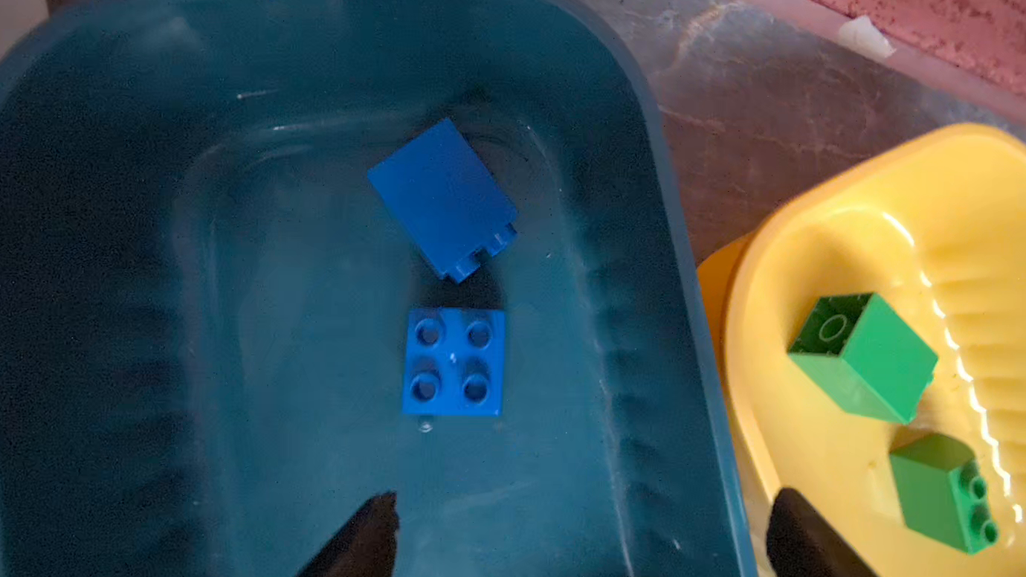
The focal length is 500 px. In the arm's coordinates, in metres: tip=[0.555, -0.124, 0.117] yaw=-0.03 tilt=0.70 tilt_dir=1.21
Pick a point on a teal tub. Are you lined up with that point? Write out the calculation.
Teal tub: pixel (68, 254)
Going straight down, the gripper lands at: (509, 431)
Error right in the image ≈ -0.116 m
Error up in the image ≈ 0.052 m
Image right, in the arm's axes = (cos(yaw), sin(yaw)) = (cos(-0.03), sin(-0.03)) = (1.000, -0.030)
Image up, in the arm's axes = (-sin(yaw), cos(yaw)) = (0.030, 1.000)
Move = error right * image right + error up * image up = -0.116 * (1.000, -0.030) + 0.052 * (0.030, 1.000) = (-0.114, 0.055) m
Goal = tip + move = (0.555, -0.124) + (-0.114, 0.055) = (0.441, -0.069) m
Length of the move = sqrt((-0.114)^2 + 0.055^2) = 0.127 m
Lined up (within 0.02 m)? 0.127 >= 0.02, so no
